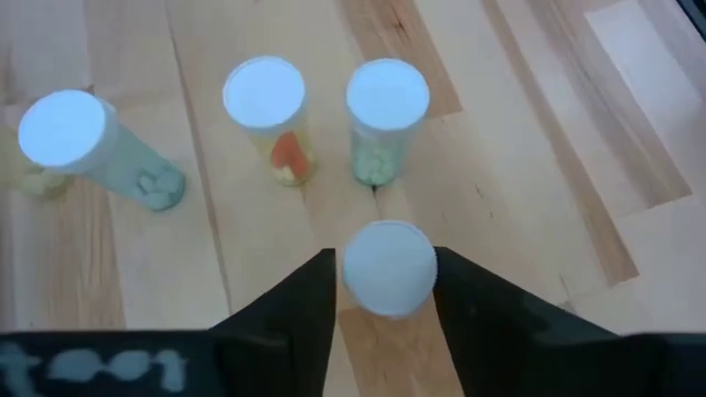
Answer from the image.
tcp to the pill bottle at (263, 87) along the approach axis, how far
Answer: ~2.4 cm
How far away from the fingertips is the white cap at (391, 254)?
Answer: ~1.0 cm
Do you need to move left to be aligned with the pill bottle at (263, 87)? (yes/no)
Answer: yes
Should the arm shift up or down, in the image from its camera, to be aimed at the pill bottle at (263, 87)?
Answer: up
